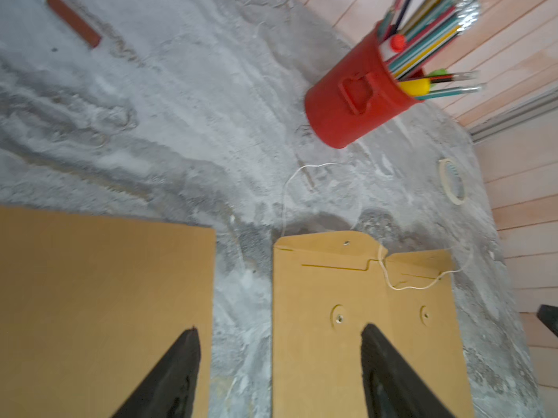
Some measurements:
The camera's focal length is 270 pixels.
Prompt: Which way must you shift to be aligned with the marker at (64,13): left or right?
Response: From what I can see, left.

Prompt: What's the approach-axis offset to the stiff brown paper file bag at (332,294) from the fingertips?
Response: 141 millimetres along the approach axis.

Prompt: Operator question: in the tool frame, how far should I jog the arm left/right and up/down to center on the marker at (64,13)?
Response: Aligning the claw with the marker at (64,13) in the gripper's frame takes 170 millimetres to the left and 109 millimetres up.

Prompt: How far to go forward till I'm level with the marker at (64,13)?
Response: Still 183 millimetres.

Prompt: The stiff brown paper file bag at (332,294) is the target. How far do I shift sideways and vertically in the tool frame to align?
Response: Go 56 millimetres to the right and 134 millimetres down.

